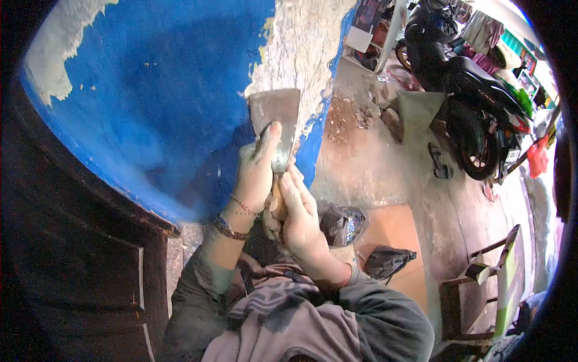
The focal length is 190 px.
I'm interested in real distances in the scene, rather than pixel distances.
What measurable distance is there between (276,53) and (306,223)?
0.213m

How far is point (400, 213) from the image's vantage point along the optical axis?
84.1 cm

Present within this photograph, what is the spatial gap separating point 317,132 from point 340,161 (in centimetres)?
66.4

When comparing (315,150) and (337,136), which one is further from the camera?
(337,136)

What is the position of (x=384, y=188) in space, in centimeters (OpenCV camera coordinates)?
(53.6, 7.1, 89.7)

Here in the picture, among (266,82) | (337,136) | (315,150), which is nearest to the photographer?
(266,82)

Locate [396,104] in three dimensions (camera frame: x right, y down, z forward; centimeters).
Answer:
(82.6, -51.4, 111.8)

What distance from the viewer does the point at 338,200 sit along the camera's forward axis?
0.861 metres

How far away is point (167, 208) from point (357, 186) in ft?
2.831

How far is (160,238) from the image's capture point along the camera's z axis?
0.649 metres

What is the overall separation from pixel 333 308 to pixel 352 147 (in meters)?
0.916

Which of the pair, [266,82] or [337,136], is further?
[337,136]

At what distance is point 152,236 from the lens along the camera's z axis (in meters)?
0.588

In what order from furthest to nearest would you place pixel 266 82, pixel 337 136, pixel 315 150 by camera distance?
pixel 337 136 → pixel 315 150 → pixel 266 82

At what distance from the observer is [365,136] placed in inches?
42.14

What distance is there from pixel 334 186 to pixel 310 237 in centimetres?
69.0

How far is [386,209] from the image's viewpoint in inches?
33.53

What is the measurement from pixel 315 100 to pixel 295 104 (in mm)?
40

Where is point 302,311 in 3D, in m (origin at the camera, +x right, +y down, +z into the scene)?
(0.026, 0.207, 0.225)

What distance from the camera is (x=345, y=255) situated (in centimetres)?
74.9

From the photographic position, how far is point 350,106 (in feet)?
3.918

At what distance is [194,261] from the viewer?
9.40 inches
